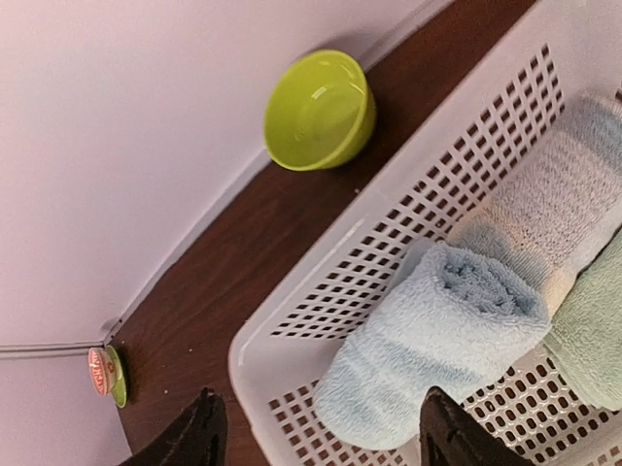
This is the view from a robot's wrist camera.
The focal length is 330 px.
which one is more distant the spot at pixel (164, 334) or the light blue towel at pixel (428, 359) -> the spot at pixel (164, 334)
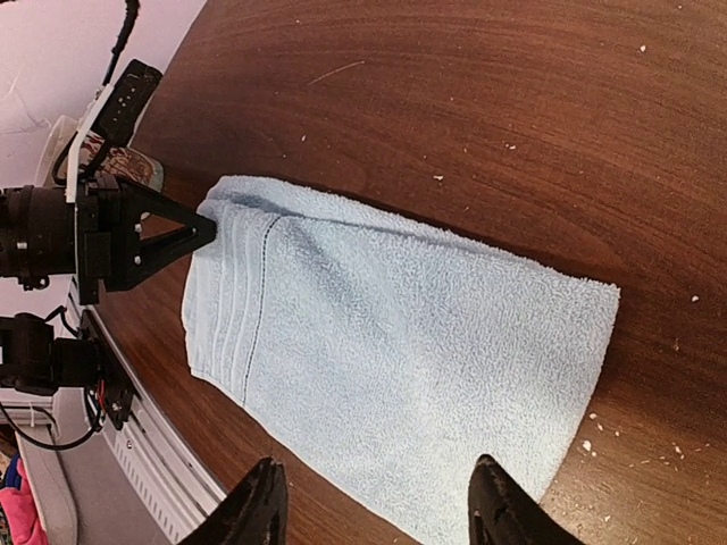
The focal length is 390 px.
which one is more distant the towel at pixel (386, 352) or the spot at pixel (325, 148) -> the spot at pixel (325, 148)
